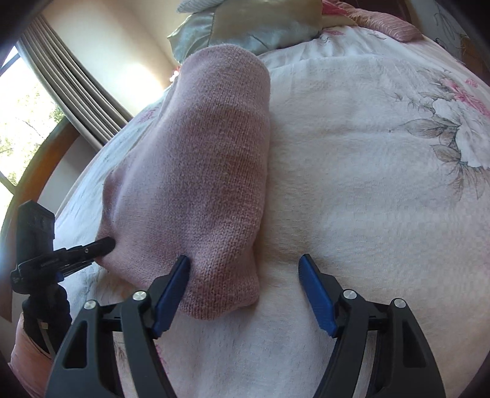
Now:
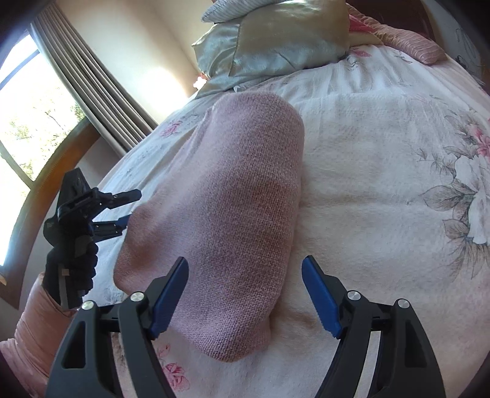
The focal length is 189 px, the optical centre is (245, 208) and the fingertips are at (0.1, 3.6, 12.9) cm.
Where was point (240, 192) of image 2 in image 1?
[199, 122]
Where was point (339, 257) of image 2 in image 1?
[325, 182]
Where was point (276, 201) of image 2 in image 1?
[238, 125]
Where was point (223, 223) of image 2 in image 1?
[183, 155]
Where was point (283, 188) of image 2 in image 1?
[246, 114]
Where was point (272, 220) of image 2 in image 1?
[236, 143]
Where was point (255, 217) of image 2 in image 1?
[217, 142]
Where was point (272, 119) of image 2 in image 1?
[231, 62]
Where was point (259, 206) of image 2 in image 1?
[220, 131]
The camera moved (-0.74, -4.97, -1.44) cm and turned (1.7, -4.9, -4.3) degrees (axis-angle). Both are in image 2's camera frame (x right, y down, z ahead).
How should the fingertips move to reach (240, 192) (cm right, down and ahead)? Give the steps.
Same point in image 1: (199, 122)
Lens distortion: too large to triangulate
Depth ≈ 14.3 cm
Right of the camera = (x − centre x) × depth / focal length = (240 − 245) × 14.3 / 189 = -0.4 cm
Down from the camera = (y − centre y) × depth / focal length = (192 − 208) × 14.3 / 189 = -1.2 cm
Offset = (right, down, depth) − fingertips = (-0.4, -1.2, 14.3) − (0.1, 3.6, 12.9) = (-0.5, -4.8, 1.4) cm
Between the fingers? no
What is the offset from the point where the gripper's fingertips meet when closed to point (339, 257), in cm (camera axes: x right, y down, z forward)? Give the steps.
Same point in image 1: (325, 182)
Lens distortion: too large to triangulate
Depth ≈ 13.6 cm
Right of the camera ≈ 7.7 cm
Down from the camera ≈ 3.9 cm
Offset = (right, down, depth) − fingertips = (7.7, 3.9, 13.6) − (0.1, 3.6, 12.9) = (7.6, 0.3, 0.7) cm
Between the fingers? no
